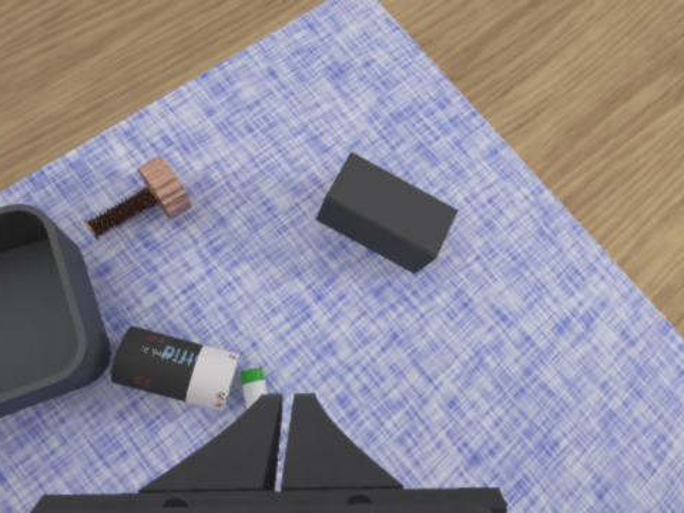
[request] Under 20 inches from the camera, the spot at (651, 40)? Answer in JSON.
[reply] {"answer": false}
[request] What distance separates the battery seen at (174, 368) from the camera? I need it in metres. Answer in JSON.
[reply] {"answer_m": 0.220}
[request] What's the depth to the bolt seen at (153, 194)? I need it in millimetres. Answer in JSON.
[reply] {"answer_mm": 245}
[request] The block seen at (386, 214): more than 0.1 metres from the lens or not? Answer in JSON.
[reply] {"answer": true}
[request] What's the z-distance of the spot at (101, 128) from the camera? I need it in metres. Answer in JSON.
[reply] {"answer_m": 1.015}
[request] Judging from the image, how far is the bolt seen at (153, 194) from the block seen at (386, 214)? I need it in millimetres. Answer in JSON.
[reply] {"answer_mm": 111}
